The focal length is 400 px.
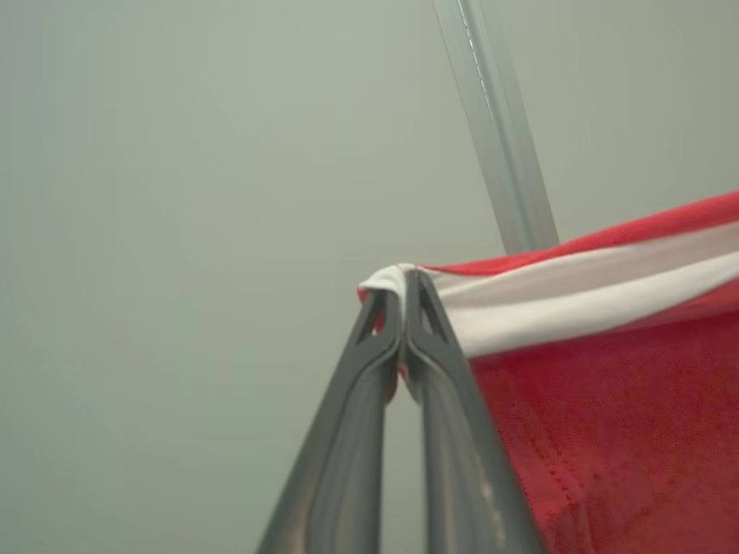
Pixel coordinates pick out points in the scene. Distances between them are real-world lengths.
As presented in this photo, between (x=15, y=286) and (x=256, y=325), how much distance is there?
19.8 centimetres

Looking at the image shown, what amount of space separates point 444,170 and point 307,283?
0.179 m

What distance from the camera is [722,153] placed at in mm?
453

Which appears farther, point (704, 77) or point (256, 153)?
point (704, 77)

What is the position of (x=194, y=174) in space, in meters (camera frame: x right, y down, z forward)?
(-0.152, -0.089, 0.357)

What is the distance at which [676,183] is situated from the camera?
1.496ft

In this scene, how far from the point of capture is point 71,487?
36.8cm

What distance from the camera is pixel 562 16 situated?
41.4cm

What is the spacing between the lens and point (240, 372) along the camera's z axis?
0.385 meters

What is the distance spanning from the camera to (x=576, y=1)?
41.3cm

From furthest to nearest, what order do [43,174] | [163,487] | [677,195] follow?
[677,195], [163,487], [43,174]

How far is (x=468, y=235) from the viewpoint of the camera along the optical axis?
1.379ft

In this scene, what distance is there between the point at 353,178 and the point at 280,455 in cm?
27.8

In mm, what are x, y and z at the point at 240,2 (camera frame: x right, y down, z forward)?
(-114, -243, 350)

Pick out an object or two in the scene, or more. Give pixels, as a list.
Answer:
- garment [684,389]

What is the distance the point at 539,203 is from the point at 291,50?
0.297m

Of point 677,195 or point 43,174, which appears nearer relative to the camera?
point 43,174

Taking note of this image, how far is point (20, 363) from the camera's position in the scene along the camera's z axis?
0.346 m
